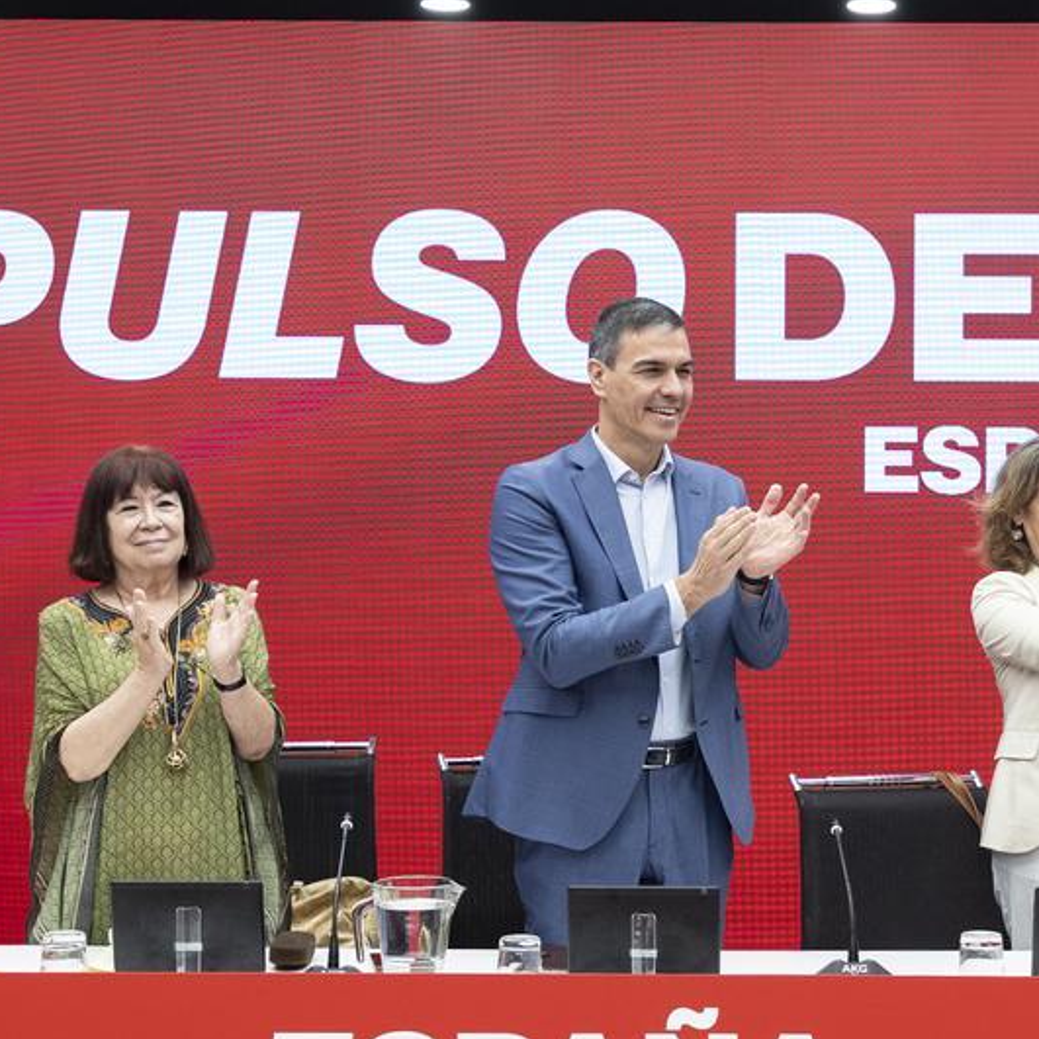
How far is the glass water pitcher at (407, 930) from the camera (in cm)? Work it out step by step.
Edges: (351, 917), (453, 916)
Physical size parallel to the image plane ≈ 12.5 cm
Apparent size = √((453 − 351)² + (917 − 916)²) = 102 px
Focal length ≈ 2130 px
Depth = focal length × physical size ÷ apparent size = 2130 × 12.5 ÷ 102 = 261.0 cm
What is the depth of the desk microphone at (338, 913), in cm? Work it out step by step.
Edges: (348, 812), (334, 970)
Physical size parallel to the image plane ≈ 19.9 cm
Apparent size = √((348 − 334)² + (970 − 812)²) = 159 px
Depth = focal length × physical size ÷ apparent size = 2130 × 19.9 ÷ 159 = 266.6 cm
